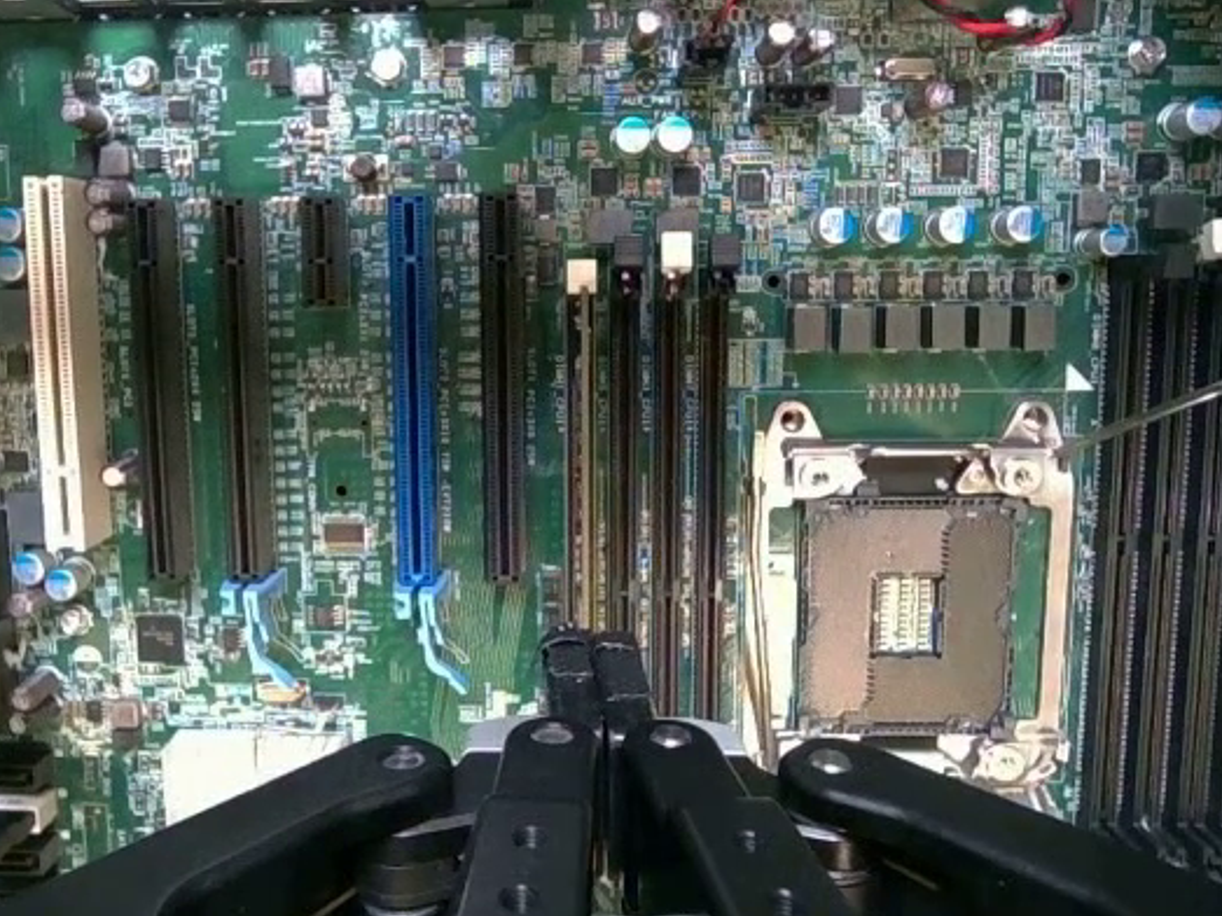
Not the length, the width: how wide is the empty square processor socket? Give it in centimeters. Number only.
5
Between the green motherboard at (349, 428) and the empty square processor socket at (900, 608), how far is it? Give it in centimeters. Number only.
14
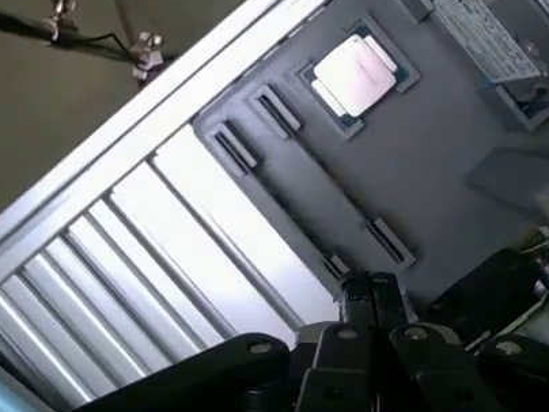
Not the length, the width: how wide is the square silver processor chip? Give it in centimeters. Number only.
5
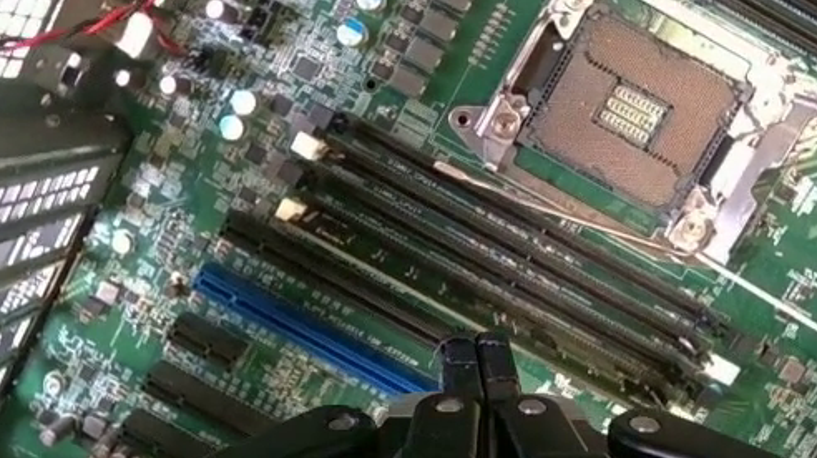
Not the length, the width: how wide is the empty processor socket? Give it in centimeters. Number only.
6
